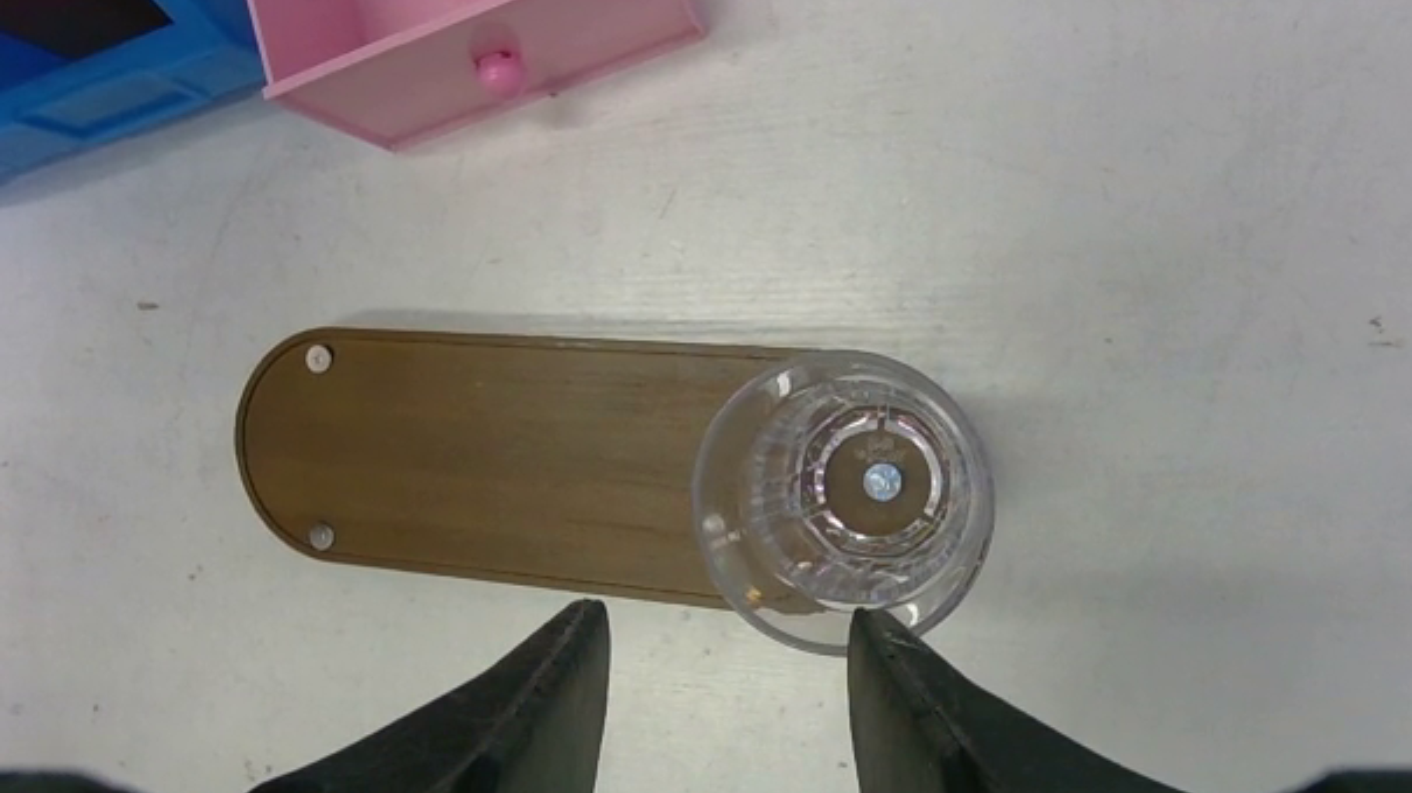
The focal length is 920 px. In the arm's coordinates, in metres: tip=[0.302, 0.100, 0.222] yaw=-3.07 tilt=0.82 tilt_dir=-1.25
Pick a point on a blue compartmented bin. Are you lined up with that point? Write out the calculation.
Blue compartmented bin: at (64, 108)
Where the gripper would land if it went straight down: (863, 516)
Offset right in the image ~ -0.331 m
Offset up in the image ~ 0.163 m
Image right, in the arm's axes = (cos(yaw), sin(yaw)) = (cos(-3.07), sin(-3.07)) = (-0.997, -0.072)
Image up, in the arm's axes = (-sin(yaw), cos(yaw)) = (0.072, -0.997)
Move = offset right * image right + offset up * image up = -0.331 * (-0.997, -0.072) + 0.163 * (0.072, -0.997) = (0.342, -0.139) m
Goal = tip + move = (0.302, 0.100) + (0.342, -0.139) = (0.644, -0.039) m
Length of the move = sqrt(0.342**2 + (-0.139)**2) = 0.369 m
Lined up (within 0.02 m)? 0.369 >= 0.02, so no
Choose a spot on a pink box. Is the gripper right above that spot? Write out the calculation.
Pink box: at (390, 45)
Where the gripper would land if it went straight down: (863, 516)
Offset right in the image ~ -0.160 m
Offset up in the image ~ 0.163 m
Image right, in the arm's axes = (cos(yaw), sin(yaw)) = (cos(-3.07), sin(-3.07)) = (-0.997, -0.072)
Image up, in the arm's axes = (-sin(yaw), cos(yaw)) = (0.072, -0.997)
Move = offset right * image right + offset up * image up = -0.160 * (-0.997, -0.072) + 0.163 * (0.072, -0.997) = (0.171, -0.151) m
Goal = tip + move = (0.302, 0.100) + (0.171, -0.151) = (0.473, -0.051) m
Length of the move = sqrt(0.171**2 + (-0.151)**2) = 0.228 m
Lined up (within 0.02 m)? 0.228 >= 0.02, so no
